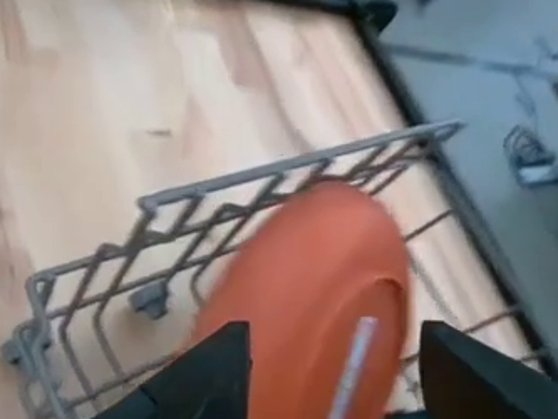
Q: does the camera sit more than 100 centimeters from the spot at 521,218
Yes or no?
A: Yes.
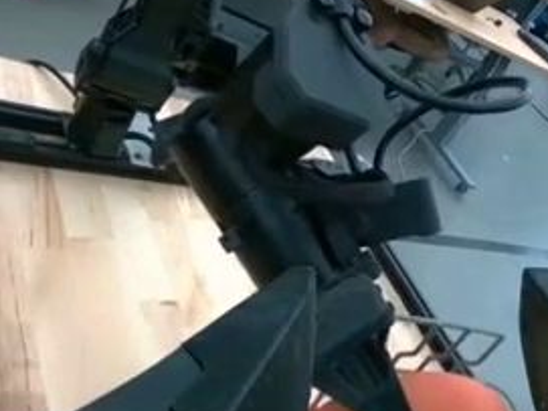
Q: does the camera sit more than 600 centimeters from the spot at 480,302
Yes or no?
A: No.
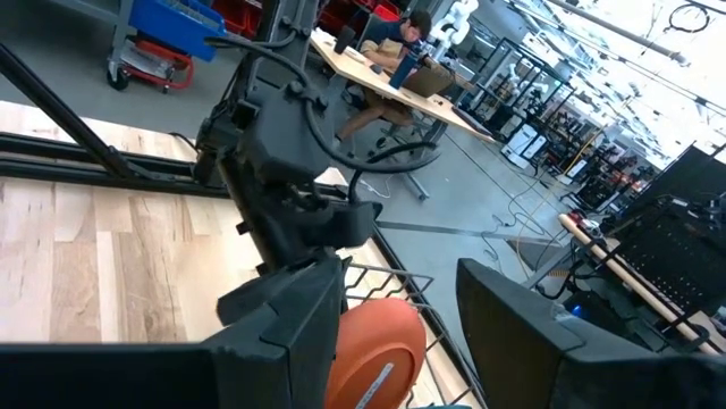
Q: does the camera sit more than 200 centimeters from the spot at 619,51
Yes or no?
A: Yes.
